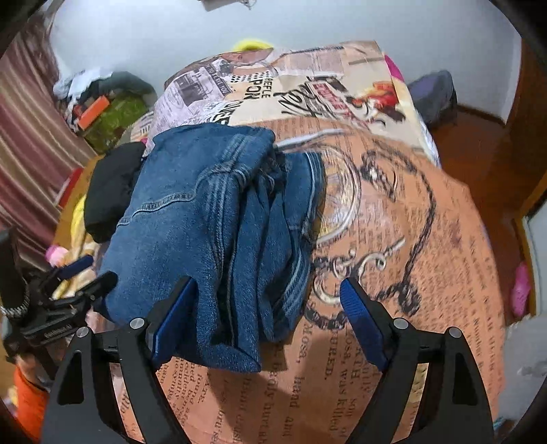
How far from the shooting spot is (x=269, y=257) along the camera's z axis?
5.39 inches

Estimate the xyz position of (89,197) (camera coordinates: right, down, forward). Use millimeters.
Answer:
(-415, -68, 362)

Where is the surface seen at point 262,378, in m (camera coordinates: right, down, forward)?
(-0.003, 0.097, 0.109)

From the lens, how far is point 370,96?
393mm

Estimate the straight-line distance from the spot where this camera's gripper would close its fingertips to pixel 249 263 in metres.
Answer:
0.018

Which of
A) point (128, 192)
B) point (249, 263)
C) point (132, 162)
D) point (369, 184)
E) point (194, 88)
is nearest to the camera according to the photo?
point (249, 263)

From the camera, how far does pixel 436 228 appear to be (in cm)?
16.3

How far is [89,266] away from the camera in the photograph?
0.208m

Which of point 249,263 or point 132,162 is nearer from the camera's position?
point 249,263

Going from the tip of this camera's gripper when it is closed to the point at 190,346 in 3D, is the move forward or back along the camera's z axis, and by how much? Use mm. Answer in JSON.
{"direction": "back", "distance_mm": 34}

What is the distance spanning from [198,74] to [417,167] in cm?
64.6

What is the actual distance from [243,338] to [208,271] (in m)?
0.046

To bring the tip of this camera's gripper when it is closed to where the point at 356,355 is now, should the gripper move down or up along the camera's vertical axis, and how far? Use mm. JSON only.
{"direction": "down", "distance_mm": 50}

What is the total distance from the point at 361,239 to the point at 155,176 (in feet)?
0.775

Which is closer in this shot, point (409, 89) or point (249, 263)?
point (249, 263)

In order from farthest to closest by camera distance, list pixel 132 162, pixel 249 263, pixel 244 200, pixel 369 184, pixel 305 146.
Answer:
1. pixel 132 162
2. pixel 305 146
3. pixel 369 184
4. pixel 244 200
5. pixel 249 263

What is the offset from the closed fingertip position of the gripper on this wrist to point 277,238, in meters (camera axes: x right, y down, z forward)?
(0.006, -0.028, 0.017)

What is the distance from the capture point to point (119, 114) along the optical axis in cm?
112.8

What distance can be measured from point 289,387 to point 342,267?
99 millimetres

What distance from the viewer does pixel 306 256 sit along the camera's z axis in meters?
0.153

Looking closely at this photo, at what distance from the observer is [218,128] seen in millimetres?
221

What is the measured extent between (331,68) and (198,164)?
513mm

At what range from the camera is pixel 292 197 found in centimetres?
17.8

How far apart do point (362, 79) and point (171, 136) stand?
0.497m

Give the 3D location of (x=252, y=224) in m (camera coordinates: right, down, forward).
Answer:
(-0.010, -0.001, 0.147)

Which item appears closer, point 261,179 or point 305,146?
point 261,179

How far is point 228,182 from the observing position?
0.153 meters
